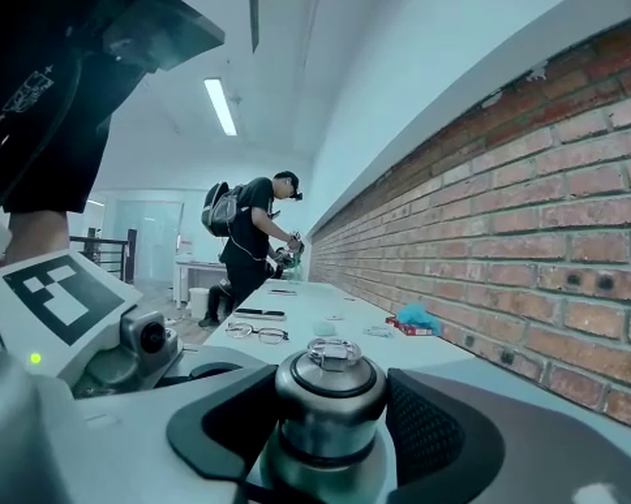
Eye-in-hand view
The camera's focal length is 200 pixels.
In the real scene, the point at (350, 321) and the point at (180, 313) are separated by 278 cm, point to point.
The scene depth at the point at (350, 321) is 58 cm.
The distance between the camera and the point at (180, 313) comes out to 240 cm.
The depth of the point at (278, 146) is 371 cm.
distance from the point at (172, 218) to the point at (193, 156) is roughly 122 cm
